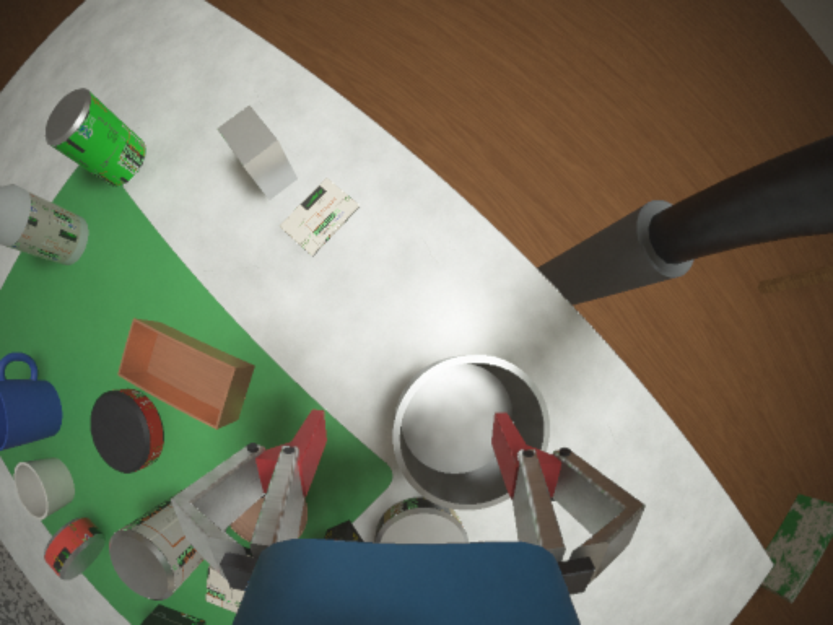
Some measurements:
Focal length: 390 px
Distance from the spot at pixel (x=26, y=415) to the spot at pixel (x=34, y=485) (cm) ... 12
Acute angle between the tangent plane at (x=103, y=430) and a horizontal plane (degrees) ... 0
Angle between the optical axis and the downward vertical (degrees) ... 7
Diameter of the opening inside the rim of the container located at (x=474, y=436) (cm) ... 11
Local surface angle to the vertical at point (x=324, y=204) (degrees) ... 90
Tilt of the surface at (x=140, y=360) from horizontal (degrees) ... 89
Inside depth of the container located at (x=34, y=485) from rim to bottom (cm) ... 5
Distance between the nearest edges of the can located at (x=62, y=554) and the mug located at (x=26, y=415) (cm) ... 10
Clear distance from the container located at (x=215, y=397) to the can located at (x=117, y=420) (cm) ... 2
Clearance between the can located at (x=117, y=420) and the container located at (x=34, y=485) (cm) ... 10
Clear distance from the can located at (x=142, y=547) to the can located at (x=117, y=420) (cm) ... 4
